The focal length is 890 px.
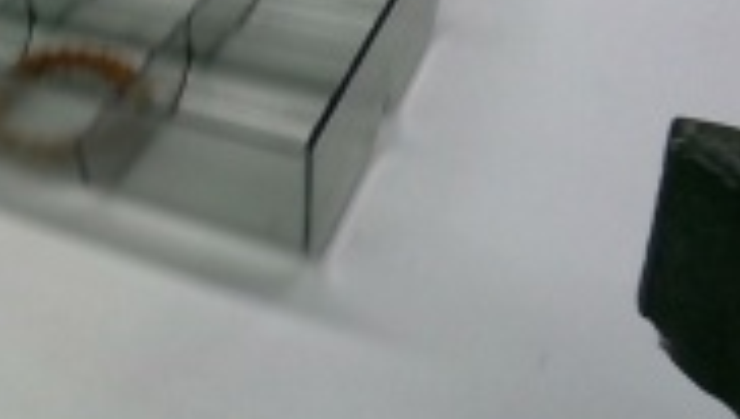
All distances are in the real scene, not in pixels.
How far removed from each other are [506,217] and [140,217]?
0.094 meters

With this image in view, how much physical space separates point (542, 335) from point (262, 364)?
63 mm

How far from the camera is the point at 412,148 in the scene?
255 mm

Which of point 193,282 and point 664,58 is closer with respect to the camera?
point 193,282

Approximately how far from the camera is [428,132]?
0.260 meters

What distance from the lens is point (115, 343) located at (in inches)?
7.93

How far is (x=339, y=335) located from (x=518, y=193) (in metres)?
0.066

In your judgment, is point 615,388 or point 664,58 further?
point 664,58

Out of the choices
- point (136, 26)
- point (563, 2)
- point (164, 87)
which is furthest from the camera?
point (563, 2)

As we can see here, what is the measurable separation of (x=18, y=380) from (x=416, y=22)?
0.145 m

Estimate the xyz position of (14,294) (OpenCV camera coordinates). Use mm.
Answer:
(-87, 22, 209)

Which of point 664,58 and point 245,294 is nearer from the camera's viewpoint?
point 245,294

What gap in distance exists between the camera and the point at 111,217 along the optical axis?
0.750 ft

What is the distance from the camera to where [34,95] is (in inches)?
8.01

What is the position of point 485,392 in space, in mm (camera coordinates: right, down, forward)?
(23, 38, 202)

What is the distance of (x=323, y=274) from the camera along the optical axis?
0.220m

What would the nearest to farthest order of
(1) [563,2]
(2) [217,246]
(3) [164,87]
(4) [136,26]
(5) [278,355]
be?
(5) [278,355] < (2) [217,246] < (3) [164,87] < (4) [136,26] < (1) [563,2]

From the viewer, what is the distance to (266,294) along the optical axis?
21.5 centimetres

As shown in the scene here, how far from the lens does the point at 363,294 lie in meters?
0.217

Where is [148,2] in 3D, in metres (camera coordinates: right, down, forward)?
(-0.077, -0.073, 0.299)

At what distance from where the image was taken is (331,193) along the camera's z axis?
0.707 feet

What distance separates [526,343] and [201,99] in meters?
0.114

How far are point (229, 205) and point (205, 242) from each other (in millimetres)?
21
